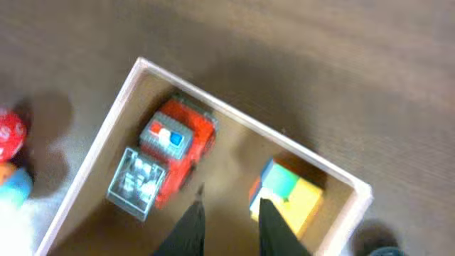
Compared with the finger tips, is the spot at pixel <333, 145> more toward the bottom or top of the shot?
Top

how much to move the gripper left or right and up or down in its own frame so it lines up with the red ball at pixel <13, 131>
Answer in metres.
0.240 m to the left, 0.040 m down

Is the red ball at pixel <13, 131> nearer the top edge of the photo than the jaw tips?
Yes

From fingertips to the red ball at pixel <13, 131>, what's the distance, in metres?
Around 0.290 m

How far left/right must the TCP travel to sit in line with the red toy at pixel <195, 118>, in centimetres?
3.0 cm to the left

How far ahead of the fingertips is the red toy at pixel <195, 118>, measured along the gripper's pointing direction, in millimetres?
Around 134 mm

